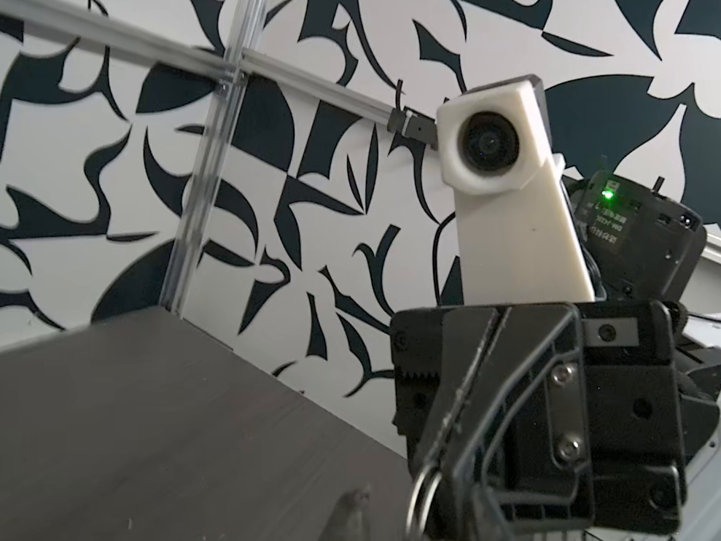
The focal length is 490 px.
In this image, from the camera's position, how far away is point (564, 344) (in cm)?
14.9

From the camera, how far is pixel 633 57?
2.031ft

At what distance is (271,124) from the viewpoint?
86.6 cm

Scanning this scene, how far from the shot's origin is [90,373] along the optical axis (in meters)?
0.712

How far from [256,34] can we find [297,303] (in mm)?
443

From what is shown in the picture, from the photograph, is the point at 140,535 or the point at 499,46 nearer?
the point at 140,535

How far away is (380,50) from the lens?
76.5cm

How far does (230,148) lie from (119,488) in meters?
0.548

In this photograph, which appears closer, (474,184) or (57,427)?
(474,184)

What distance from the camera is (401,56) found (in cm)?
75.2

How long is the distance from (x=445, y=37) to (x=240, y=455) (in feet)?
2.042

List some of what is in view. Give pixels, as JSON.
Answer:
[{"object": "keyring", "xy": [413, 524]}]

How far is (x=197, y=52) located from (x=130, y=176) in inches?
8.21

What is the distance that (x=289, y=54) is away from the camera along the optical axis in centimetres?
83.1

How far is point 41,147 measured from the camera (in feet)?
2.190

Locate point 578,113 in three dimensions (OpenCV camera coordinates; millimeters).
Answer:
(313, -210, 657)

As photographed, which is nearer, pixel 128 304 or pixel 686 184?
pixel 686 184

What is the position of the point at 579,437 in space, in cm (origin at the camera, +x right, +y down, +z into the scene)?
(6.9, 4.8, 15.0)
